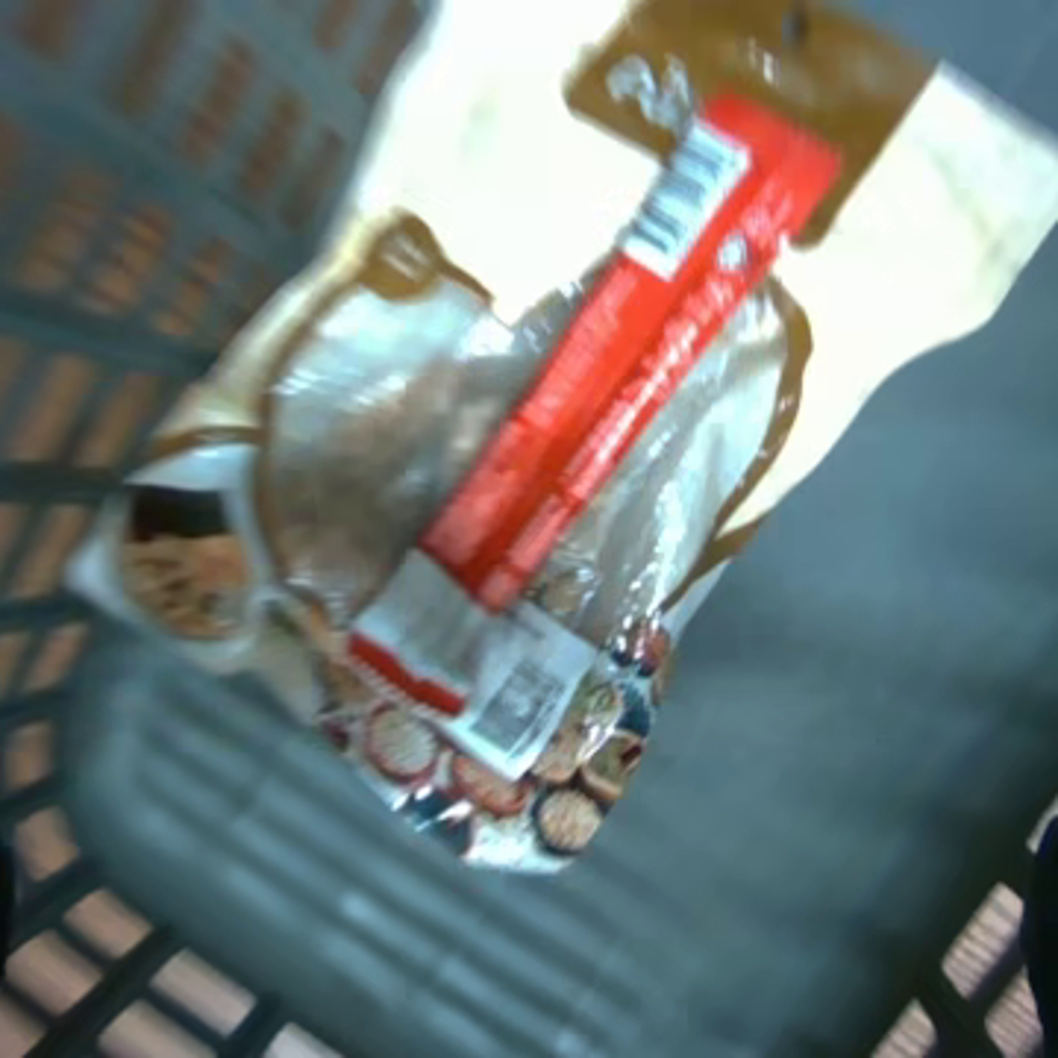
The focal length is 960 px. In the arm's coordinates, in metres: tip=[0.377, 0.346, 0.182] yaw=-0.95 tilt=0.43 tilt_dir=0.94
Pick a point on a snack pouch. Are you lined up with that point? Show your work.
Snack pouch: at (436, 512)
Where the gripper would land: (580, 648)
Gap right in the image ≈ -0.035 m
Gap up in the image ≈ 0.032 m
Image right, in the arm's axes = (cos(yaw), sin(yaw)) = (cos(-0.95), sin(-0.95)) = (0.582, -0.813)
Image up, in the arm's axes = (-sin(yaw), cos(yaw)) = (0.813, 0.582)
Move = gap right × image right + gap up × image up = -0.035 × (0.582, -0.813) + 0.032 × (0.813, 0.582) = (0.006, 0.047) m
Target = tip + move = (0.377, 0.346) + (0.006, 0.047) = (0.383, 0.393) m
Distance to move = √(0.006² + 0.047²) = 0.047 m
Lined up (within 0.02 m)? 0.047 ≥ 0.02, so no
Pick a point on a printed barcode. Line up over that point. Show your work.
Printed barcode: at (706, 166)
Where the gripper would land: (580, 648)
Gap right in the image ≈ 0.027 m
Gap up in the image ≈ 0.112 m
Image right, in the arm's axes = (cos(yaw), sin(yaw)) = (cos(-0.95), sin(-0.95)) = (0.582, -0.813)
Image up, in the arm's axes = (-sin(yaw), cos(yaw)) = (0.813, 0.582)
Move = gap right × image right + gap up × image up = 0.027 × (0.582, -0.813) + 0.112 × (0.813, 0.582) = (0.107, 0.043) m
Target = tip + move = (0.377, 0.346) + (0.107, 0.043) = (0.484, 0.389) m
Distance to move = √(0.107² + 0.043²) = 0.115 m
Lined up to begin with (within 0.02 m)? 0.115 ≥ 0.02, so no
